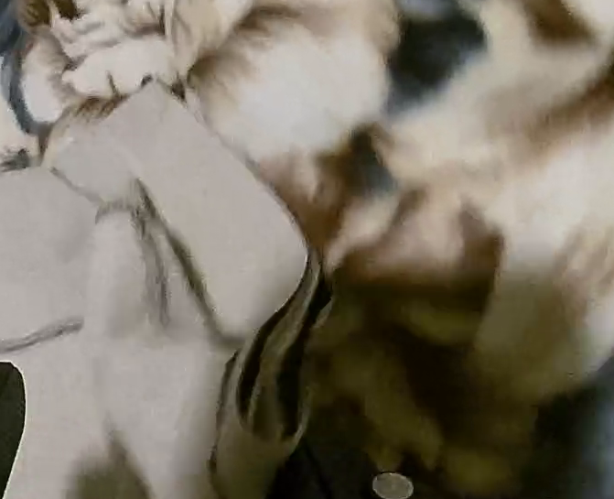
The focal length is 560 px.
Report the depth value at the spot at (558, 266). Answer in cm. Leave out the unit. 14.2
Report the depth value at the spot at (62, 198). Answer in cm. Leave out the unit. 21.2
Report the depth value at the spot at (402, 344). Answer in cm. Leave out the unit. 17.6
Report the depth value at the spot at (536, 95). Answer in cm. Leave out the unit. 13.8
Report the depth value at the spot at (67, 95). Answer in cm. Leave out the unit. 23.6
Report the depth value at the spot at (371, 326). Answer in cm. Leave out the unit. 18.1
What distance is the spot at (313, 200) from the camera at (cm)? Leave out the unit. 18.5
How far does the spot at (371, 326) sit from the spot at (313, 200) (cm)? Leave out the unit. 4.5
